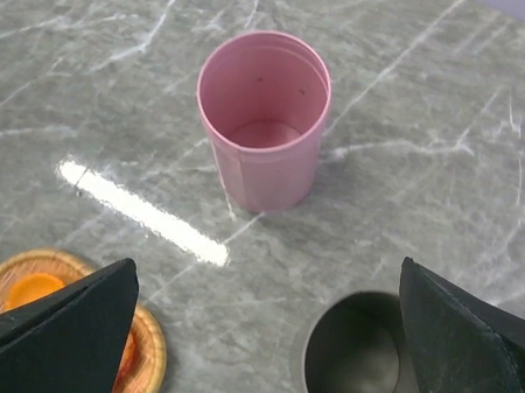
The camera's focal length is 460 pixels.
### what sideways move puts the gripper in line with the woven orange-yellow tray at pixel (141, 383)?
[a] left: 12 centimeters
[b] right: 12 centimeters
[a]

### The gripper needs to line up with the grey cup at pixel (351, 367); what side-to-side move does that take?
[a] left: 7 centimeters
[b] right: 7 centimeters
[b]

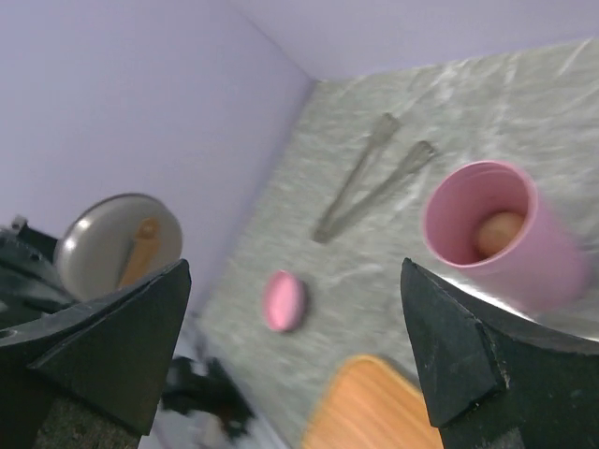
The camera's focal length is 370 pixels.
### what sideways move puts the gripper in line with the pink cup at pixel (541, 271)?
[a] left: 22 centimeters
[b] right: 22 centimeters
[b]

### The gripper needs to line up with the square woven orange-yellow tray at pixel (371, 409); what side-to-side move does that take?
[a] right: 9 centimeters
[b] left: 9 centimeters
[a]

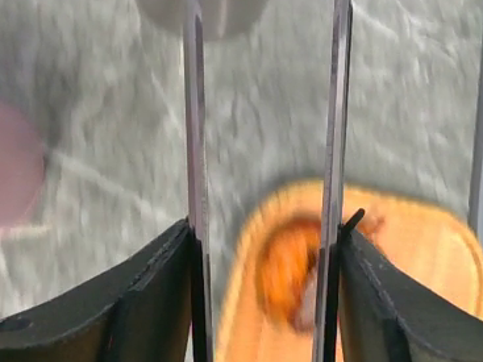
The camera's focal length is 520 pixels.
### what sideways move puts the gripper in line with the tall pink plastic cup?
[a] right: 15 centimeters
[b] left: 15 centimeters
[b]

